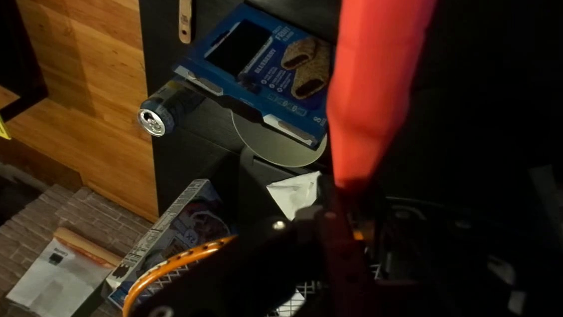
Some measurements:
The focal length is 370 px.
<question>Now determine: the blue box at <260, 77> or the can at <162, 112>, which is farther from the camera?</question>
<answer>can</answer>
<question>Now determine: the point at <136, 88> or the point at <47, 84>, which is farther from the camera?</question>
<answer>point at <47, 84></answer>
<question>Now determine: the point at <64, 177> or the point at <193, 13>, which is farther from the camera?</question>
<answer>point at <64, 177></answer>
